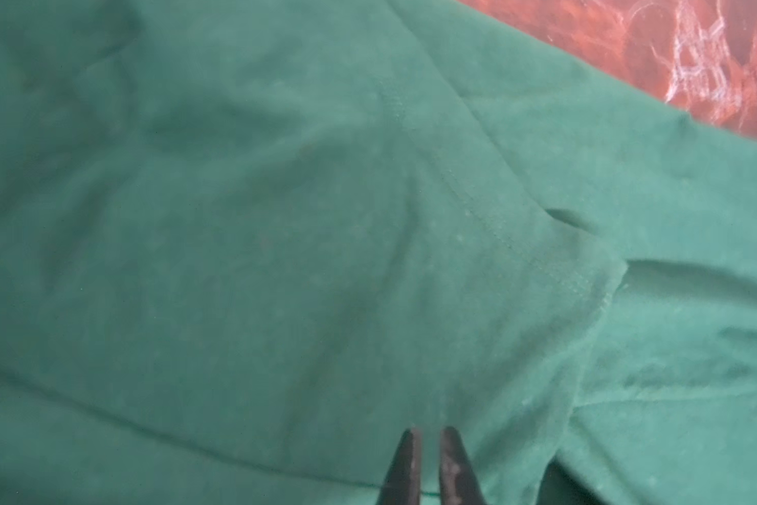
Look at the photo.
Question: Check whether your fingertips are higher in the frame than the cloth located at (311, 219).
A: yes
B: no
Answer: B: no

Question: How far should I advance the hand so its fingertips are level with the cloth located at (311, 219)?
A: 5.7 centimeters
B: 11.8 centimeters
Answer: A: 5.7 centimeters

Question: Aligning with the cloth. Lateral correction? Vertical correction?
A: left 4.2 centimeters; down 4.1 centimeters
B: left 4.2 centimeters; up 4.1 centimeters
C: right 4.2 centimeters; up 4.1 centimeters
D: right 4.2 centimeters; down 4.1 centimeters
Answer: B: left 4.2 centimeters; up 4.1 centimeters

